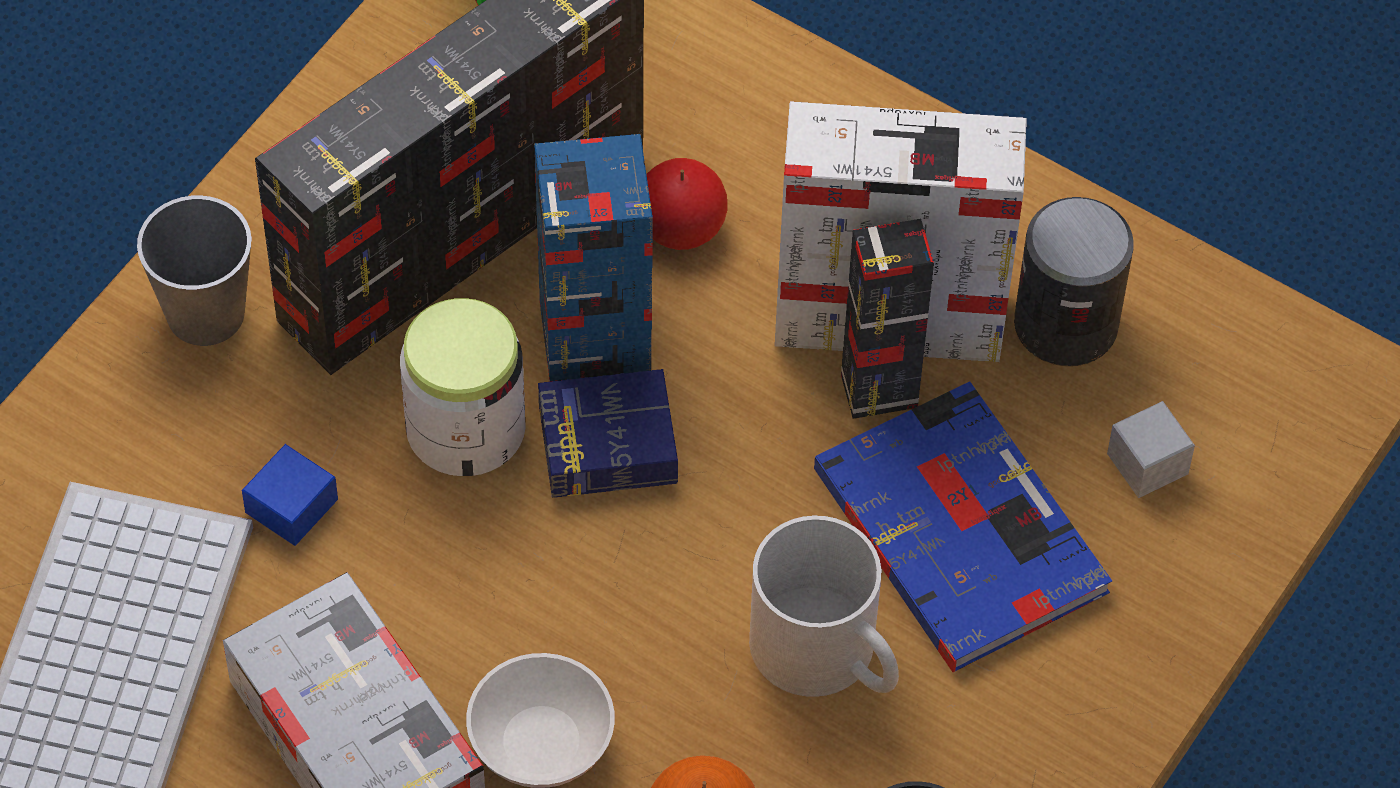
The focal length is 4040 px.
Find the real distance, not the image one, between the jar at pixel (463, 387) and the box at pixel (594, 256). (Unit: feet)
0.4ft.

Give me the depth of pixel (1369, 422). (Unit: feet)
9.3ft.

Give me the depth of the box at pixel (594, 256). (Unit: feet)
8.9ft.

Compute the depth of the block at pixel (290, 494) in camera coordinates. (Unit: feet)
9.0ft.

How far does the camera sit from the jar at pixel (463, 387) in feet?
8.9ft.

Looking at this photo, what's the depth of the cube at pixel (1150, 449) in feet?
9.1ft.

